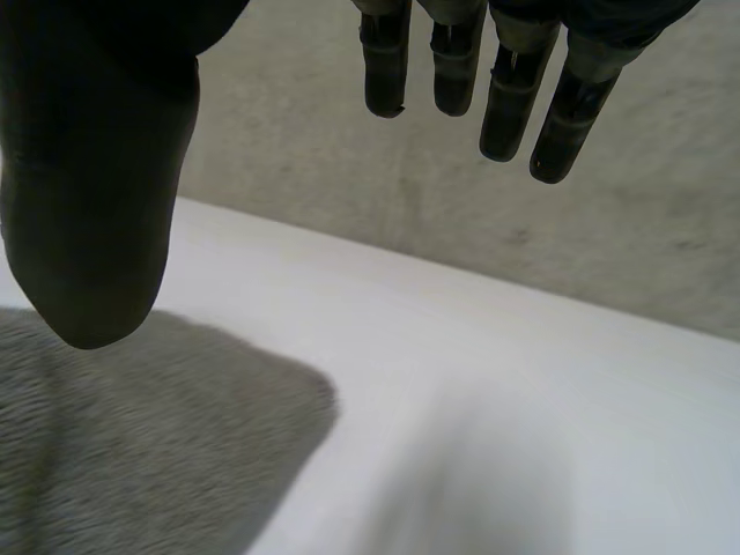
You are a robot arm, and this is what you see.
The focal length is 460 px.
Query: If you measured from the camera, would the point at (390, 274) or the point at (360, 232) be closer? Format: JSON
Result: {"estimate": "point at (390, 274)"}
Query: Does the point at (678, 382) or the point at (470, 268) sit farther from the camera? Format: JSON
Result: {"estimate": "point at (470, 268)"}
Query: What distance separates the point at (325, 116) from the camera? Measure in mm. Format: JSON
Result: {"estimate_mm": 764}
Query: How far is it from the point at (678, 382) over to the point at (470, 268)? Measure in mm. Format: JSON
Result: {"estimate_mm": 324}
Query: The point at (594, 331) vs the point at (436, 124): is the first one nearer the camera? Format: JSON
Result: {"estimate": true}
